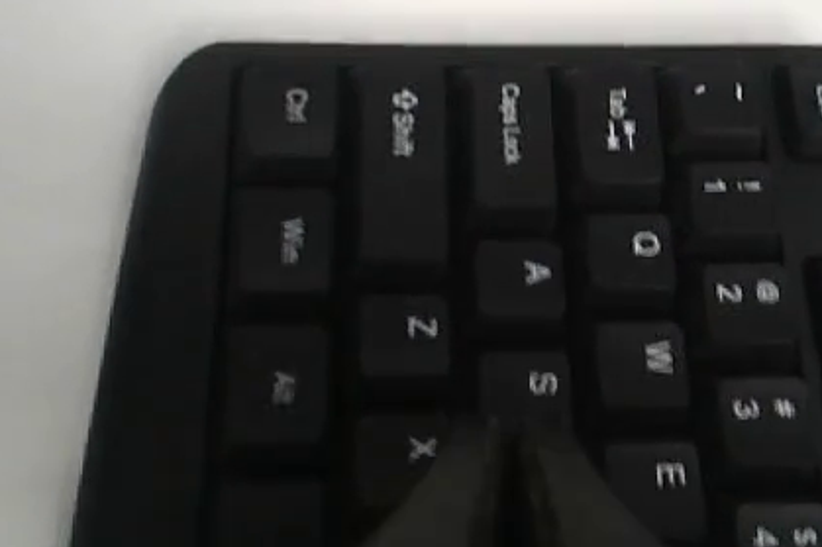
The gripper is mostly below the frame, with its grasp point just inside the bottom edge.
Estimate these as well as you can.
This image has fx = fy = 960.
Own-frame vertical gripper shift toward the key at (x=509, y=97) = up
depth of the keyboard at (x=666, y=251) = 16.0 cm
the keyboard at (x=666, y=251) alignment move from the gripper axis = right by 2.7 cm and up by 1.9 cm
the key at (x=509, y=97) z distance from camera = 16.9 cm
